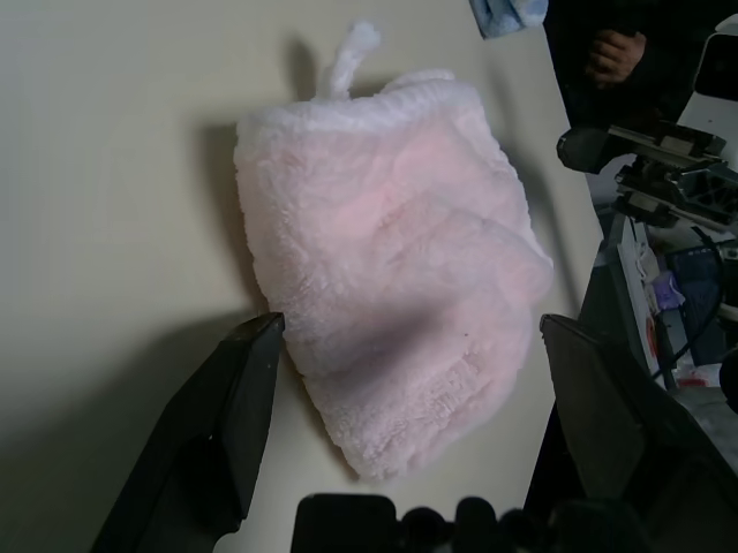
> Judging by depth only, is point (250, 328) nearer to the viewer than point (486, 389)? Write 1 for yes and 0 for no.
1
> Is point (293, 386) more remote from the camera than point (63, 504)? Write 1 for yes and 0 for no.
1
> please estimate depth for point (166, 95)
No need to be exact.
Depth: 12 cm.
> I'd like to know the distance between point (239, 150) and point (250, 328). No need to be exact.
~5 cm
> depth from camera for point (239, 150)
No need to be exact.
Point (239, 150) sits about 12 cm away.
